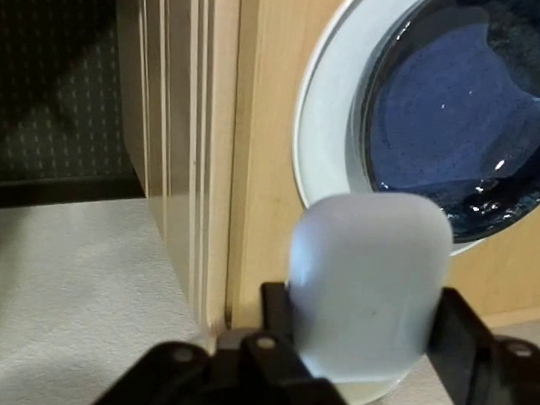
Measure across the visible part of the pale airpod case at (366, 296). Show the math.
Real span: about 4.3 cm
Edge pixels: (287, 285), (436, 307)
Span in the image = sqrt((436 - 287)^2 + (307 - 285)^2) = 151 px
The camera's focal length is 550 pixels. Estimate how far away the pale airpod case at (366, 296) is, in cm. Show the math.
Depth = focal length * real span / span in the image = 550 * 4.3 / 151 = 15.7 cm
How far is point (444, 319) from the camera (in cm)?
15.7
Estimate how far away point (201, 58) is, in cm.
43.1
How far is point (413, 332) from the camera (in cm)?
15.8
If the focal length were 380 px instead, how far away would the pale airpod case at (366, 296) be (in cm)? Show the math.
Depth = focal length * real span / span in the image = 380 * 4.3 / 151 = 10.8 cm
